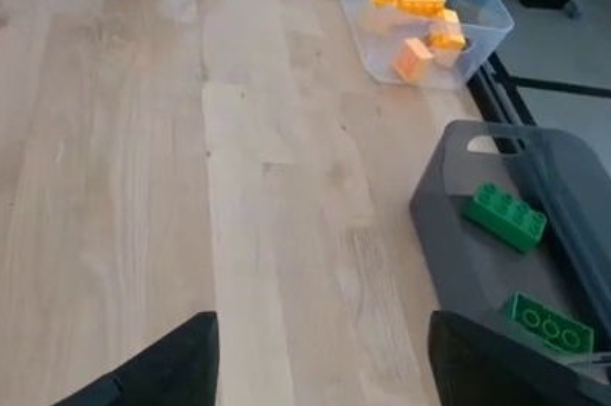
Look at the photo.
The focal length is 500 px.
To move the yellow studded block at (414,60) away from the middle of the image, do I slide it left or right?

right

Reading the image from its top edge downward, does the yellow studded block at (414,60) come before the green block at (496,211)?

yes

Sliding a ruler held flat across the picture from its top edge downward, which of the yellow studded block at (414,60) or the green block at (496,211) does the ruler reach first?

the yellow studded block

